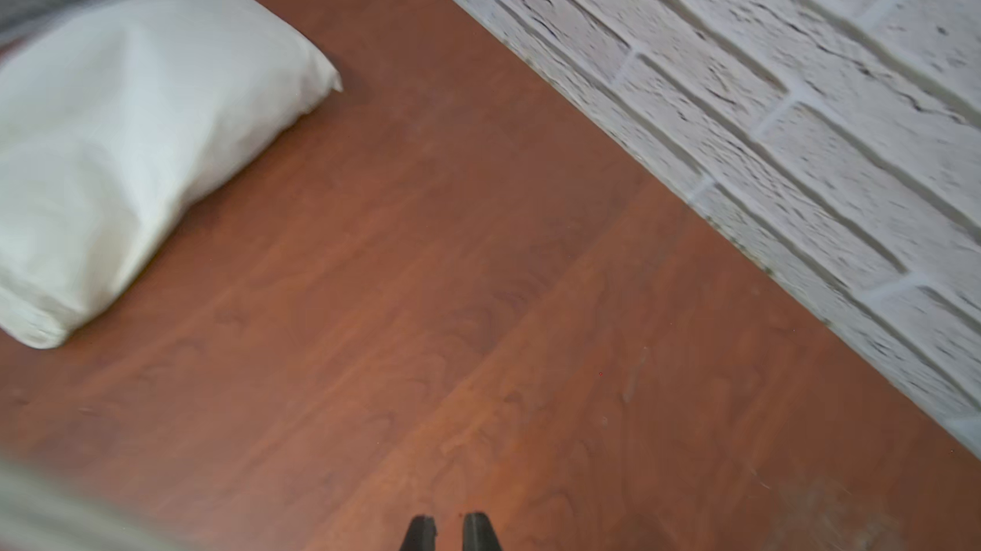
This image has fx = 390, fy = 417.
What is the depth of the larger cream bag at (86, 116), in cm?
28.8
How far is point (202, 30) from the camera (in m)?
0.32
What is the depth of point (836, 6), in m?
0.28
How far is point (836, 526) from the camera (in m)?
0.31
